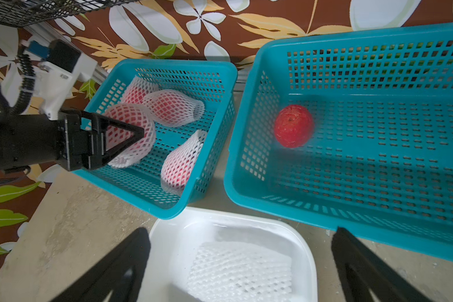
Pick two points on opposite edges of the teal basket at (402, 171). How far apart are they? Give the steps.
Actual span ≈ 25.9 cm
Opposite edges: (370, 30), (370, 239)
Span in the image = 239 - 30 = 209 px
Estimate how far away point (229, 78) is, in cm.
36.6
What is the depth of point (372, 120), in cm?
32.9
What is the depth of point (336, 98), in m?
0.367
